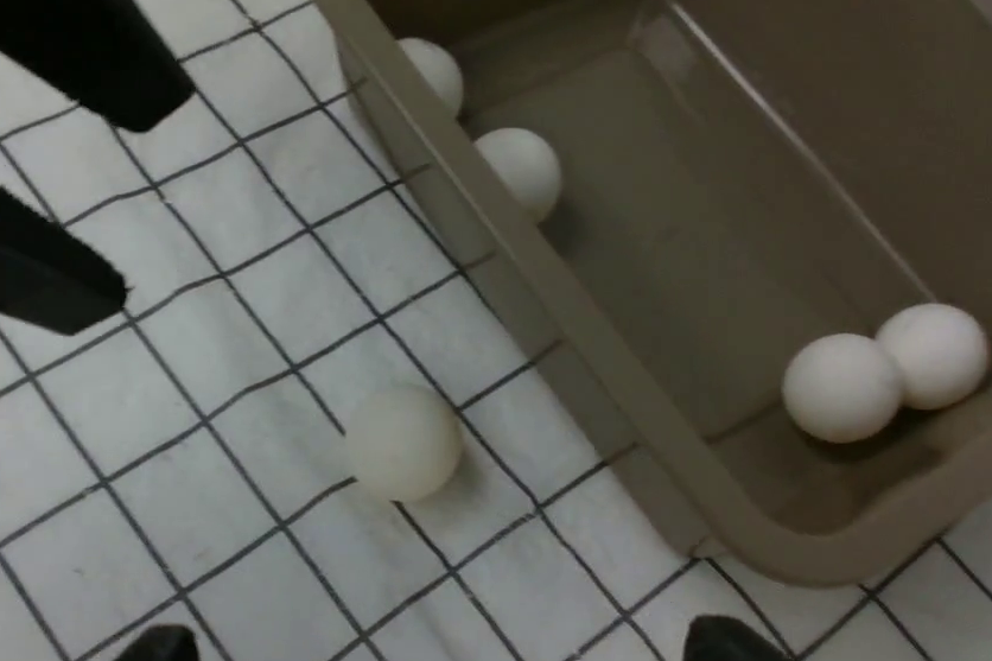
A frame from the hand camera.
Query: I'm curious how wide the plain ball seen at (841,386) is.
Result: Around 3.9 cm across.
